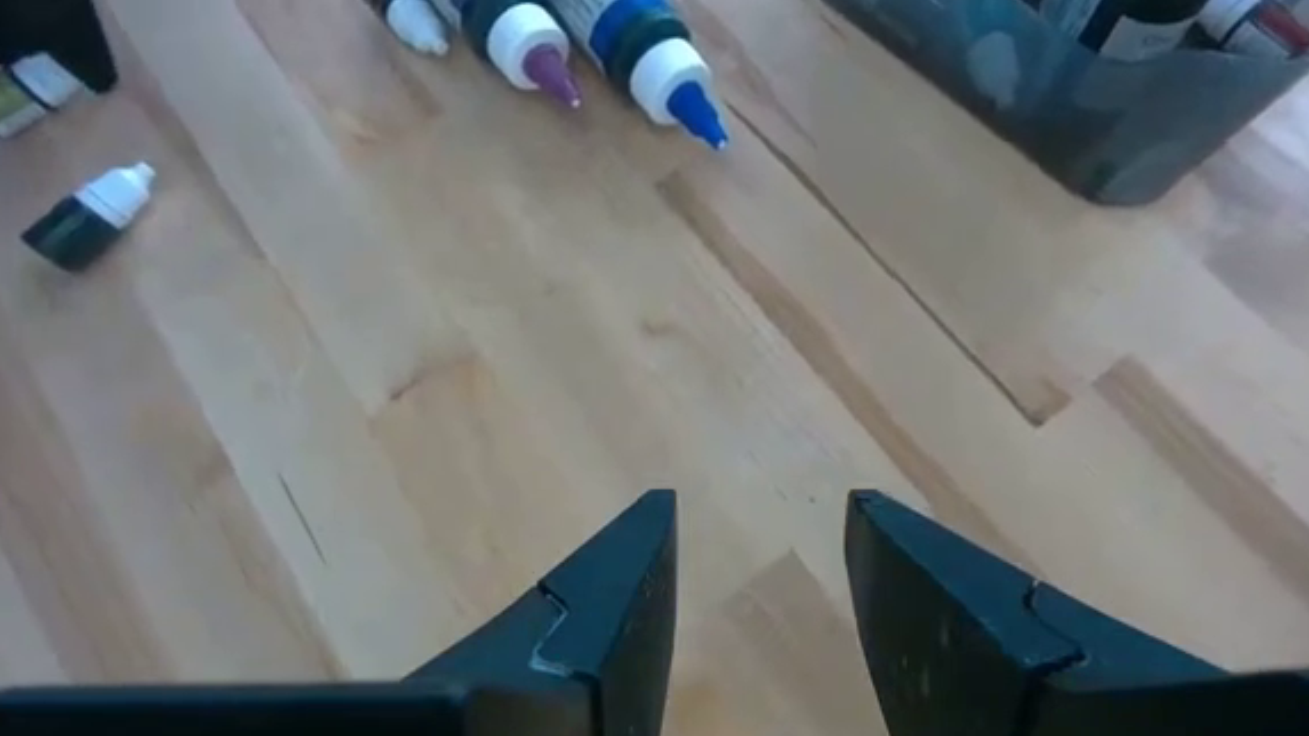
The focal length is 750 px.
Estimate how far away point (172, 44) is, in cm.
31.3
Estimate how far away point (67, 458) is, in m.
0.259
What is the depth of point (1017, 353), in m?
0.254
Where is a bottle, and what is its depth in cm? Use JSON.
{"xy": [74, 234], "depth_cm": 27.0}
